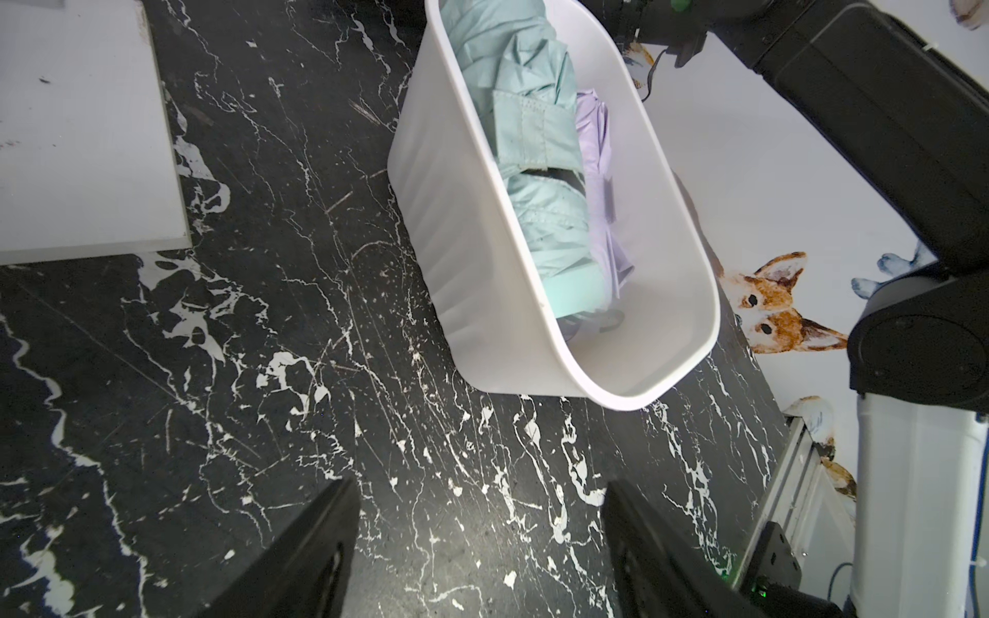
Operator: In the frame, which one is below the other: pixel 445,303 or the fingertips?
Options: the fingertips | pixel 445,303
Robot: the fingertips
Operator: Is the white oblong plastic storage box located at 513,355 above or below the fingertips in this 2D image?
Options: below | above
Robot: above
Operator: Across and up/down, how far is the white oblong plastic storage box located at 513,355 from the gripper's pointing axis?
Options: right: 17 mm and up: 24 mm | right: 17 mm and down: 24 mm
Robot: right: 17 mm and down: 24 mm
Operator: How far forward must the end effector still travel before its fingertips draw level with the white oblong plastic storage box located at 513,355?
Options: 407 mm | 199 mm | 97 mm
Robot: 97 mm
